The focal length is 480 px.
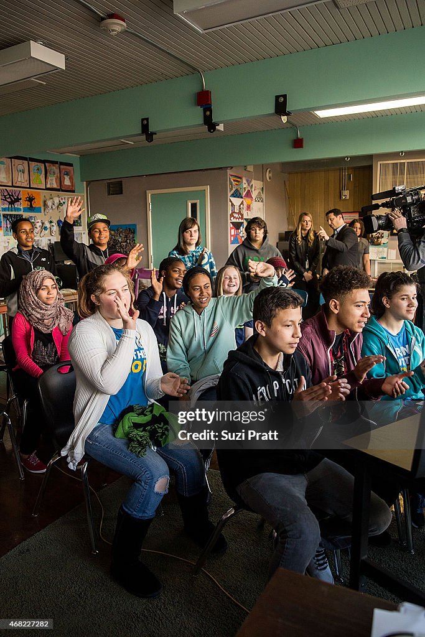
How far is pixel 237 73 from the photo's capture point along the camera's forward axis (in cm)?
387

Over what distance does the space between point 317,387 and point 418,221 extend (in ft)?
7.40

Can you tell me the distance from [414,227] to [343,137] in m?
2.63

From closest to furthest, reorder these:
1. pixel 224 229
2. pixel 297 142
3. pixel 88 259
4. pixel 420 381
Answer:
pixel 420 381
pixel 88 259
pixel 297 142
pixel 224 229

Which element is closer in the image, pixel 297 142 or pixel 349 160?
pixel 297 142

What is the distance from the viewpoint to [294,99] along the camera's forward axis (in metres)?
3.64

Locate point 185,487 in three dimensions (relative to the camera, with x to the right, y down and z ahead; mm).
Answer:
(-109, 691, 1972)

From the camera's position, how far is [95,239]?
4121 millimetres

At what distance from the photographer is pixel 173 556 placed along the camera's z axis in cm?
197

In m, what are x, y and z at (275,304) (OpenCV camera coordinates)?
(0.24, -0.05, 1.79)

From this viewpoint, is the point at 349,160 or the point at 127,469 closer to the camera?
the point at 127,469

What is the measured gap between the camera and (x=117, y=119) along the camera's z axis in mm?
4531

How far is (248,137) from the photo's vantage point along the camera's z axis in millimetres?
6109

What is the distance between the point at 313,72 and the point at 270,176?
14.2 ft

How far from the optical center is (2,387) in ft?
14.3

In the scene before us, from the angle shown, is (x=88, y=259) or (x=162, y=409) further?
(x=88, y=259)

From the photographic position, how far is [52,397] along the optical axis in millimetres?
2086

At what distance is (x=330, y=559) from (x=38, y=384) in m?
1.42

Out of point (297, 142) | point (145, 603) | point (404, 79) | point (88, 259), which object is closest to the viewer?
point (145, 603)

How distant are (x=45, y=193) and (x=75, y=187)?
2.48 ft

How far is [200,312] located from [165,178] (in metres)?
4.98

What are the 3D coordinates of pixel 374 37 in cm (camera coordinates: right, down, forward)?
(113, -195, 335)

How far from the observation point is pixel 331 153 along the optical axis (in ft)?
18.7
